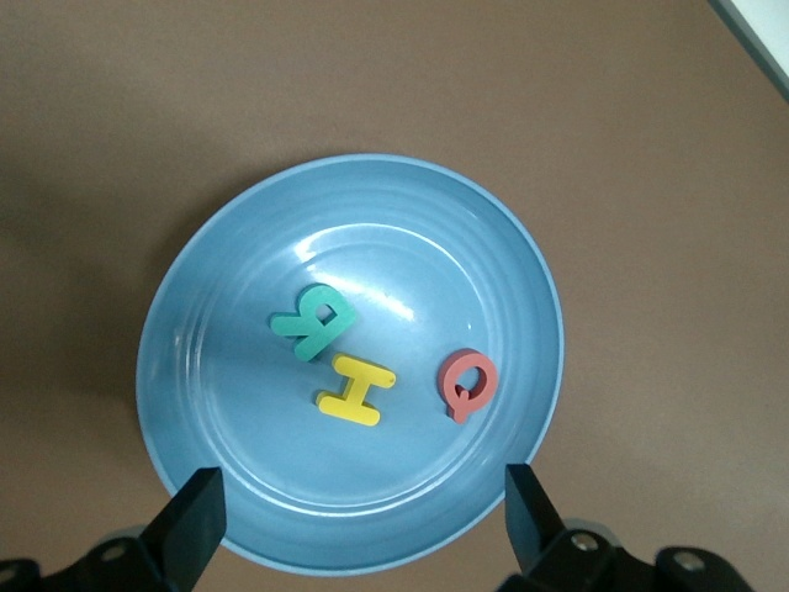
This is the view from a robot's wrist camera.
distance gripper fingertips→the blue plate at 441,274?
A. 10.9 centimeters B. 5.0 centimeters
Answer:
A. 10.9 centimeters
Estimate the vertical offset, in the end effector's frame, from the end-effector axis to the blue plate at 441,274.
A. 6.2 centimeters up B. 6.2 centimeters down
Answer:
A. 6.2 centimeters up
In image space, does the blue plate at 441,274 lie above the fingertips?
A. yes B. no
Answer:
A. yes
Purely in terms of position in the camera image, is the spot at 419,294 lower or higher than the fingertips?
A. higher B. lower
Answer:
A. higher
